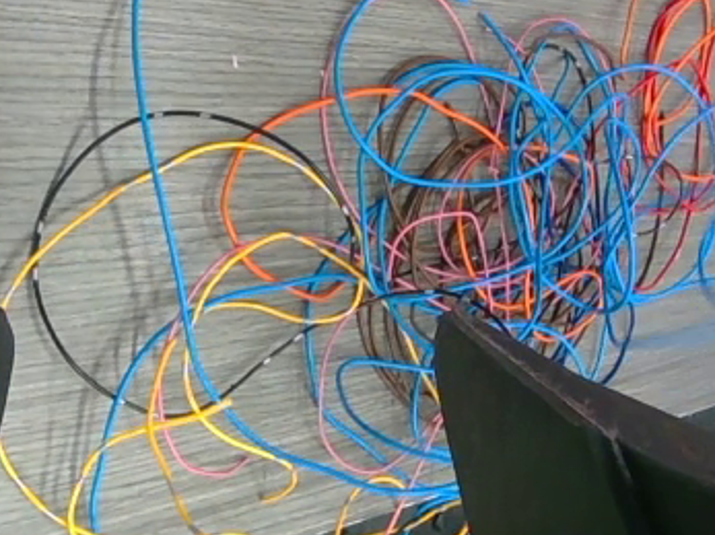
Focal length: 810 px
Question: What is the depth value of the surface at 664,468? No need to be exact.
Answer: 0.08 meters

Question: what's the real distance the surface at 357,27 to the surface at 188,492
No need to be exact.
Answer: 0.17 meters

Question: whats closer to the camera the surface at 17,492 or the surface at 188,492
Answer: the surface at 17,492

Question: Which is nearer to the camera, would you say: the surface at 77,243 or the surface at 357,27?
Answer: the surface at 77,243

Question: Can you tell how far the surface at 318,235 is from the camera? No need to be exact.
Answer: 0.28 meters

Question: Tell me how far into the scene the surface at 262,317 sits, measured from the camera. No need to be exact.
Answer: 0.27 meters

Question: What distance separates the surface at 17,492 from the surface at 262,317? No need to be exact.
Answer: 0.09 meters

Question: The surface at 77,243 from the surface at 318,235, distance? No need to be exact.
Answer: 0.09 meters

